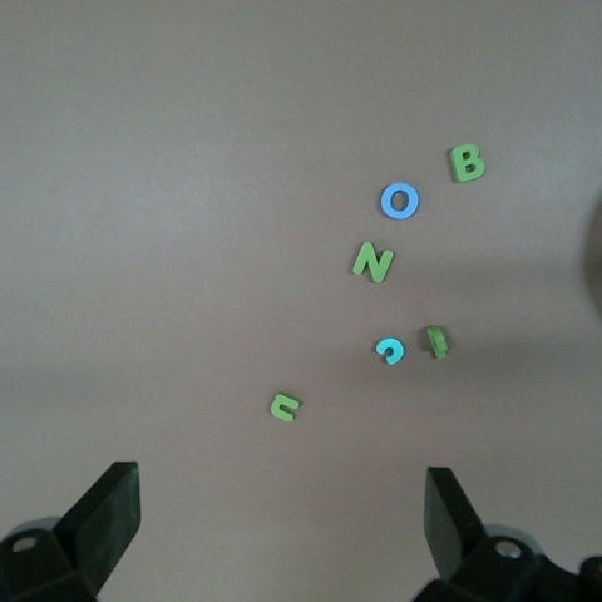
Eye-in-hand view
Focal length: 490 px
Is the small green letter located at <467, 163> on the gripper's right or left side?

Right

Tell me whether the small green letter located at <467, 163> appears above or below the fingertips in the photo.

Above

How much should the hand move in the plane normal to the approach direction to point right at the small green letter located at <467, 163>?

148 millimetres to the right / 166 millimetres up

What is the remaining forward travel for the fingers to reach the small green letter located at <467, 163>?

Approx. 289 millimetres

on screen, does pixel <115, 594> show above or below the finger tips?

Below

